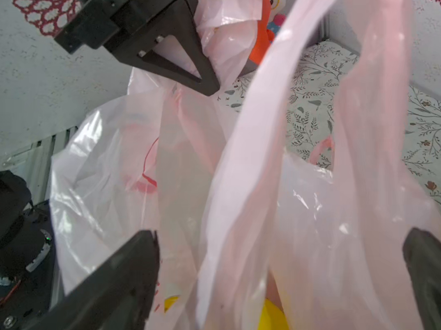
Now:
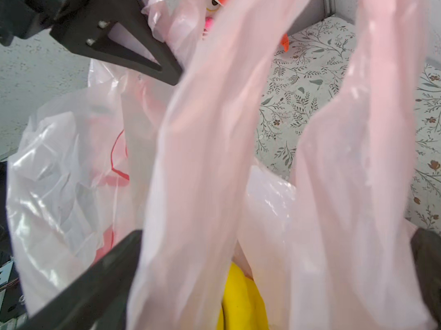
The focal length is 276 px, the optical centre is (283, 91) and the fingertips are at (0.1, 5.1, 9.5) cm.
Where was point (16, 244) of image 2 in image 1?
[59, 240]
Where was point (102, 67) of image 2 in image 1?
[145, 77]
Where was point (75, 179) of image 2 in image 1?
[113, 181]
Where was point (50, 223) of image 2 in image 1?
[90, 222]
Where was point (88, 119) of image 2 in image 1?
[125, 126]
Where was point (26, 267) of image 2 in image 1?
[68, 263]
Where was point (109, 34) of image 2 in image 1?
[154, 47]
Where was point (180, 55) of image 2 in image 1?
[221, 69]
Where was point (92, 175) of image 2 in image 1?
[125, 179]
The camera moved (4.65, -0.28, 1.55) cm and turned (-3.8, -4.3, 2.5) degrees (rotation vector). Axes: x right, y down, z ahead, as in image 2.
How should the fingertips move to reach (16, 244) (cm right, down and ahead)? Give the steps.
In image 1: (59, 240)
Lens distortion: small
With the camera's turn undone = (59, 240) rotated by (3.8, 4.3, -2.5) degrees = (103, 218)
Shift in x = 103 - 16 = 87 px
Pixels from centre = 103 - 283 = -180 px
Depth = (focal length * move right - pixels from centre * move ahead) / shift = (276 * 4.65 - (-180) * 1.55) / 87 = (1283.4 - (-279)) / 87 = 1562.4 / 87 = 18.0 cm
Right of the camera ~ -17.5 cm
Down from the camera ~ 9.4 cm
Offset = (right, down, depth) - fingertips = (-17.5, 9.4, 18.0) - (0.1, 5.1, 9.5) = (-17.6, 4.3, 8.5) cm
Would the fingertips close on that exact spot? no
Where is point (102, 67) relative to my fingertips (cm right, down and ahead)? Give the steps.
In image 1: (145, 77)
Lens distortion: small
With the camera's turn undone = (145, 77) rotated by (3.8, 4.3, -2.5) degrees = (169, 65)
Shift in x = 169 - 102 = 67 px
Pixels from centre = 169 - 283 = -114 px
Depth = (focal length * move right - pixels from centre * move ahead) / shift = (276 * 4.65 - (-114) * 1.55) / 67 = (1283.4 - (-176.7)) / 67 = 1460.1 / 67 = 21.8 cm
Right of the camera = (x - centre x) * depth / focal length = (102 - 283) * 21.8 / 276 = -14.3 cm
Down from the camera = (y - centre y) * depth / focal length = (67 - 91) * 21.8 / 276 = -1.9 cm
Offset = (right, down, depth) - fingertips = (-14.3, -1.9, 21.8) - (0.1, 5.1, 9.5) = (-14.4, -7.0, 12.3) cm
Would the fingertips close on that exact spot? no
